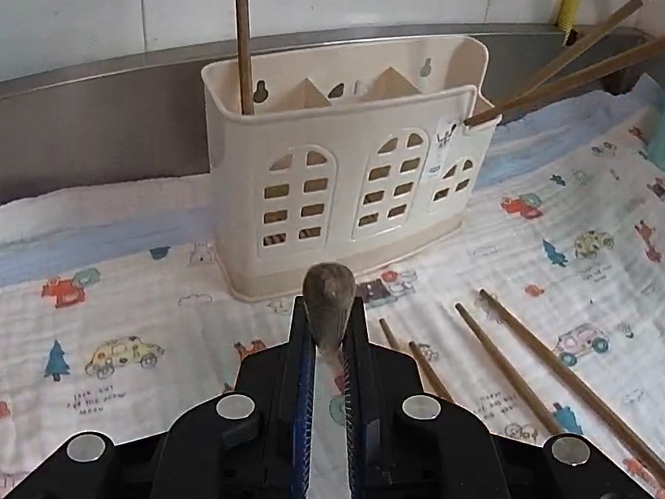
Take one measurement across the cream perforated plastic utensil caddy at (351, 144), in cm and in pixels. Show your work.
True size ~ 15.3 cm
Edge pixels: (338, 44), (369, 269)
Size in pixels = sqrt((369 - 338)**2 + (269 - 44)**2) = 227 px
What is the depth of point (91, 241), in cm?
32.5
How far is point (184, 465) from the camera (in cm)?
6.2
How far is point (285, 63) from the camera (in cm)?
27.9
